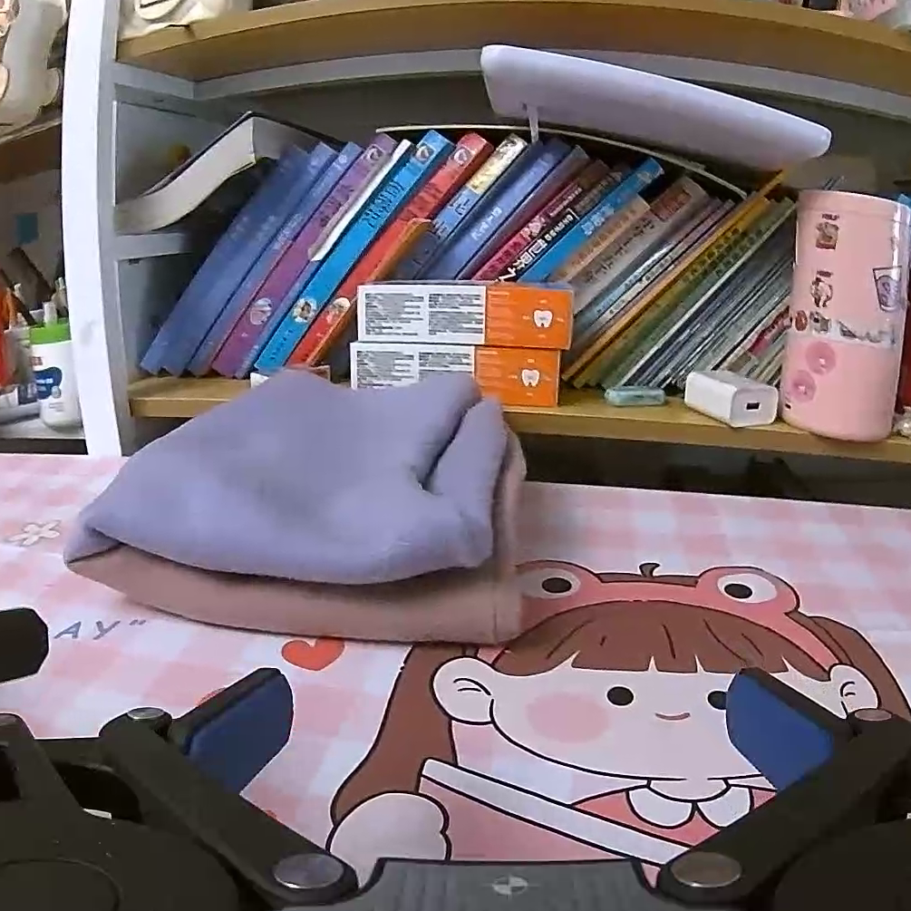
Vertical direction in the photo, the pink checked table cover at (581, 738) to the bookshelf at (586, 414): up.
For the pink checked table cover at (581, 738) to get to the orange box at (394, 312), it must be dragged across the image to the left.
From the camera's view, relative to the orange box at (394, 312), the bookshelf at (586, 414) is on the right.
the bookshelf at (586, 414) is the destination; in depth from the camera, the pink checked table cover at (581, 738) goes farther
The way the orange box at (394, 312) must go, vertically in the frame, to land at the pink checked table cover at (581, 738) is down.
